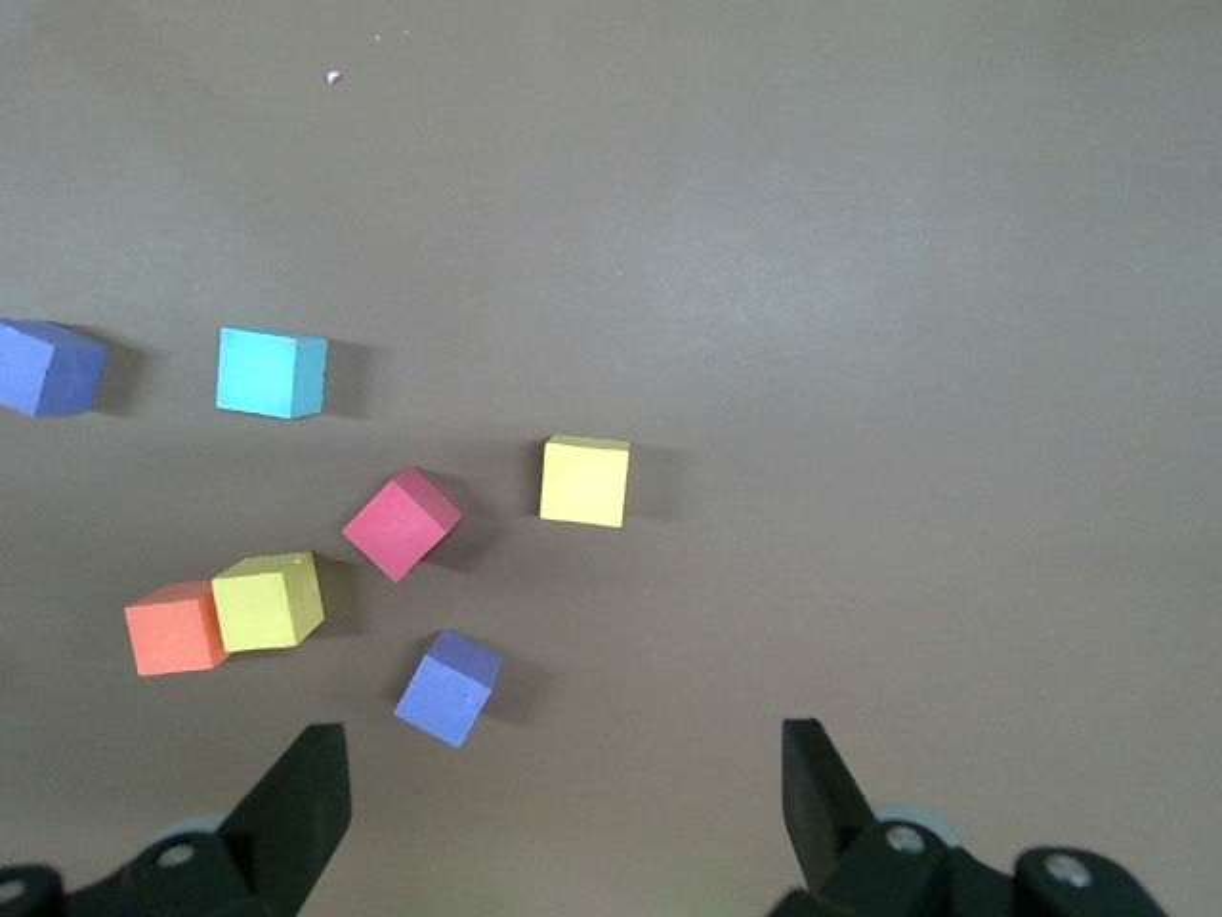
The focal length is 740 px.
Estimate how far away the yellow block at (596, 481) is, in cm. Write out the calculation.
Physical size ≈ 6.2 cm
Opposite edges: (544, 476), (625, 484)
Size in the image = √((625 - 544)² + (484 - 476)²) = 81 px
Distance = focal length × physical size / size in the image = 740 × 6.2 / 81 = 56.6 cm
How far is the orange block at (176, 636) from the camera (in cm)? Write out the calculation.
Physical size ≈ 7.5 cm
Opposite edges: (165, 586), (185, 672)
Size in the image = √((185 - 165)² + (672 - 586)²) = 88 px
Distance = focal length × physical size / size in the image = 740 × 7.5 / 88 = 63.1 cm
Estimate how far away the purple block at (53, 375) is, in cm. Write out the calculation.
Physical size ≈ 7.2 cm
Opposite edges: (53, 325), (53, 413)
Size in the image = 413 - 325 = 88 px
Distance = focal length × physical size / size in the image = 740 × 7.2 / 88 = 60.5 cm
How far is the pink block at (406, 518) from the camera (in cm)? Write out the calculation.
Physical size ≈ 7.4 cm
Opposite edges: (368, 557), (436, 490)
Size in the image = √((436 - 368)² + (557 - 490)²) = 95 px
Distance = focal length × physical size / size in the image = 740 × 7.4 / 95 = 57.6 cm
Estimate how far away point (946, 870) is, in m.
0.098
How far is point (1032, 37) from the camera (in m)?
0.555
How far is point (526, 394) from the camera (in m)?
0.610
